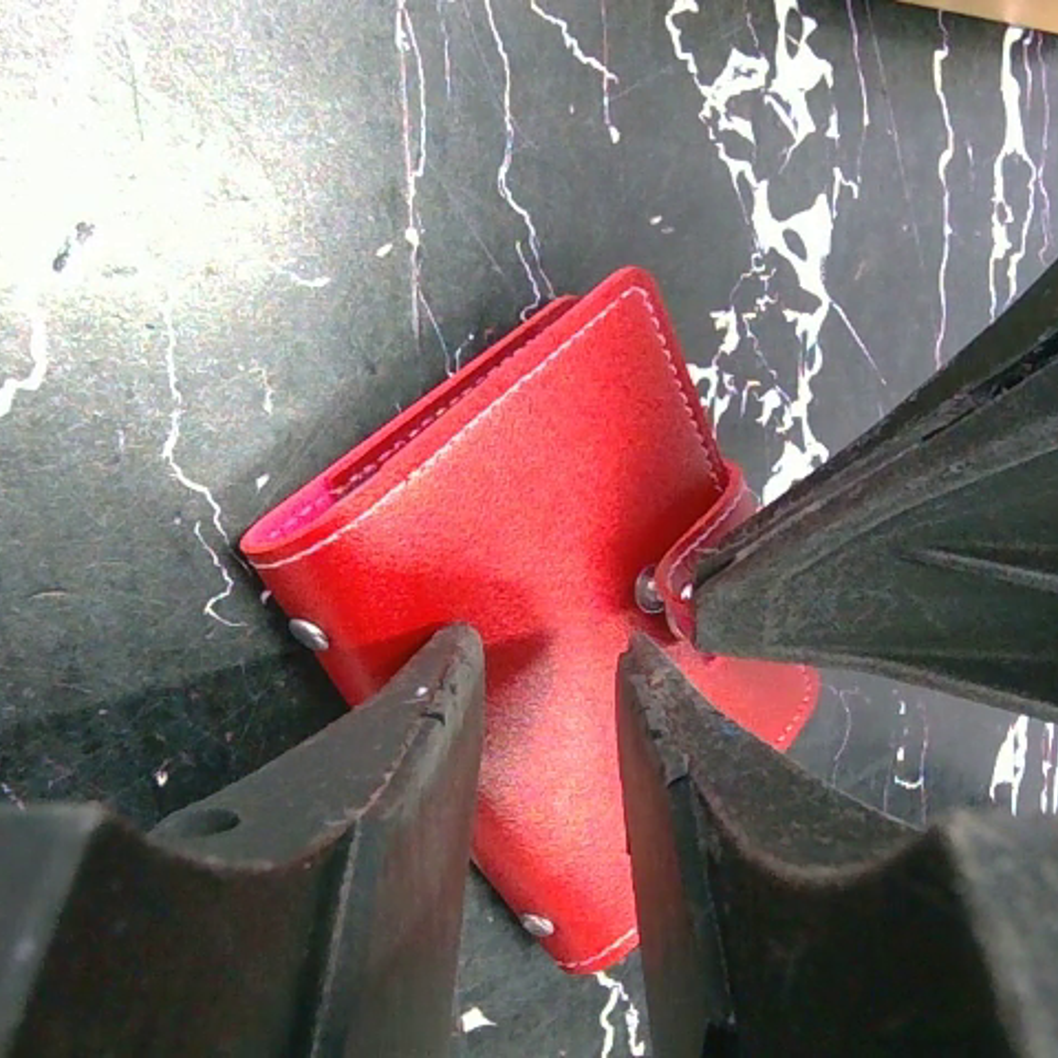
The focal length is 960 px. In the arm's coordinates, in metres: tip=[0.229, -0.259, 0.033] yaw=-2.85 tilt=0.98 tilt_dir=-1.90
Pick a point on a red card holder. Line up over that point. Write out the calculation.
Red card holder: pixel (545, 486)
Where the gripper would land: (514, 642)
Gap right in the picture ≈ 0.004 m
Gap up in the picture ≈ 0.026 m
Picture right, in the arm's axes = (cos(yaw), sin(yaw)) = (cos(-2.85), sin(-2.85)) = (-0.958, -0.287)
Picture up, in the arm's axes = (-sin(yaw), cos(yaw)) = (0.287, -0.958)
Move = gap right · picture right + gap up · picture up = 0.004 · (-0.958, -0.287) + 0.026 · (0.287, -0.958) = (0.004, -0.026) m
New position = tip + move = (0.229, -0.259) + (0.004, -0.026) = (0.233, -0.285) m
Length of the move = √(0.004² + (-0.026)²) = 0.026 m
Already lined up (within 0.02 m)? 0.026 ≥ 0.02, so no
